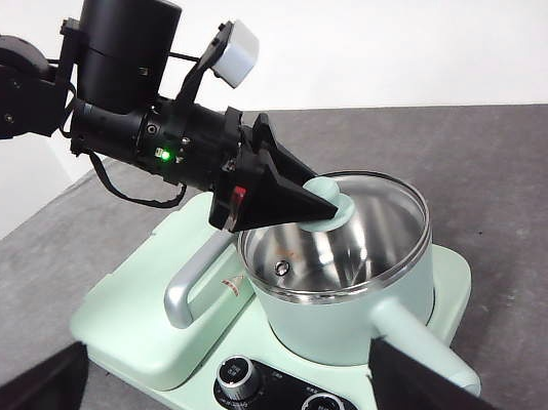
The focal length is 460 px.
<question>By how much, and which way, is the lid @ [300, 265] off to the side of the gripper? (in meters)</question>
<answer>right by 0.059</answer>
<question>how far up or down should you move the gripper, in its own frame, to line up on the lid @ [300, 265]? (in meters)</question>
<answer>down by 0.081</answer>
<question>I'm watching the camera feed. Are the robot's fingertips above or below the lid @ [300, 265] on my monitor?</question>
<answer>below</answer>
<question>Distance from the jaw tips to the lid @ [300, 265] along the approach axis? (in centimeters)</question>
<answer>24.1</answer>
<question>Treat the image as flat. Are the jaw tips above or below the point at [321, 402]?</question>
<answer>above</answer>
